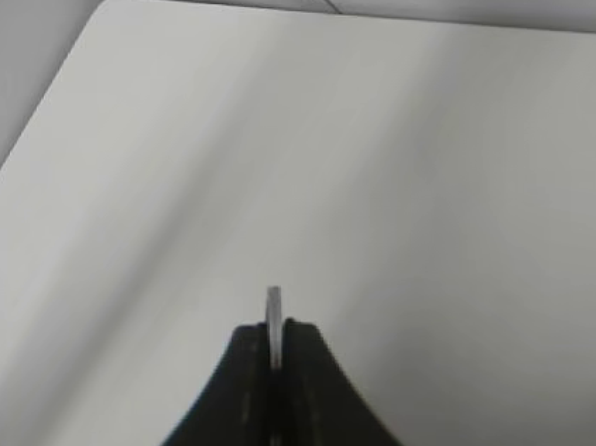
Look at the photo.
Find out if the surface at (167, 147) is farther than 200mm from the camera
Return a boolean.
true
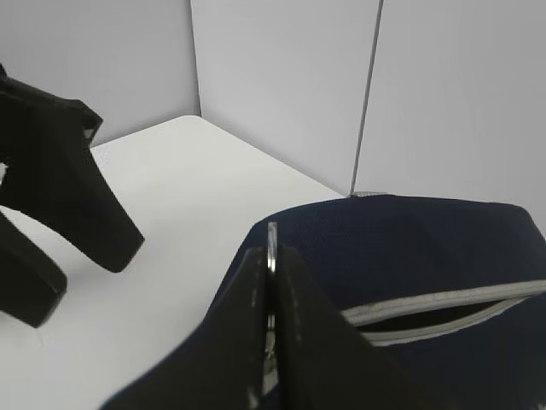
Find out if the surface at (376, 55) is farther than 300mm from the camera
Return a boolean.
true
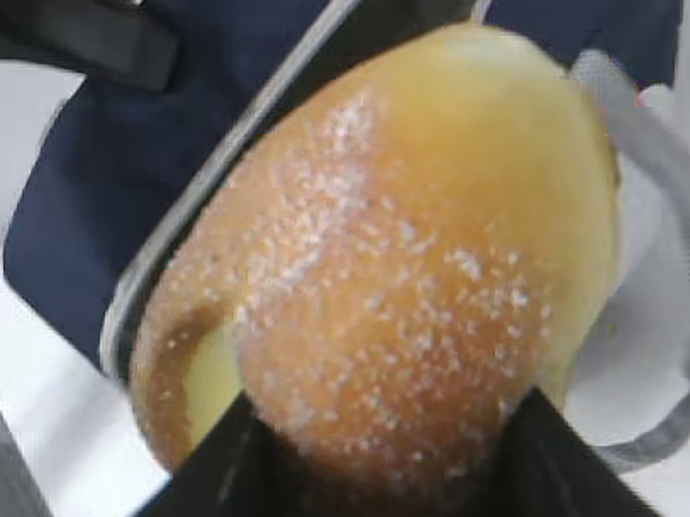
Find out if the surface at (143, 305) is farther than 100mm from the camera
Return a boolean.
true
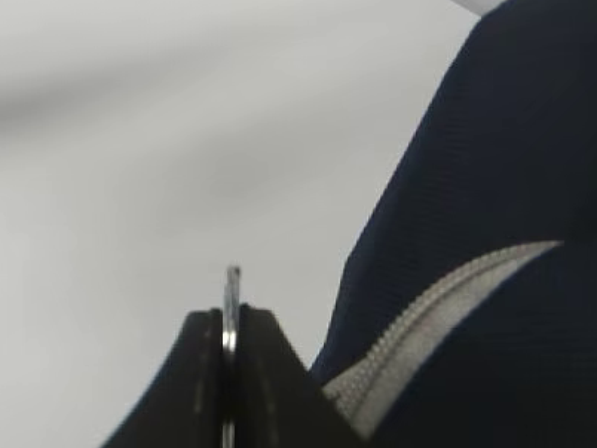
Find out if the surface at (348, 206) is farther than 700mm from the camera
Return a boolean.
false
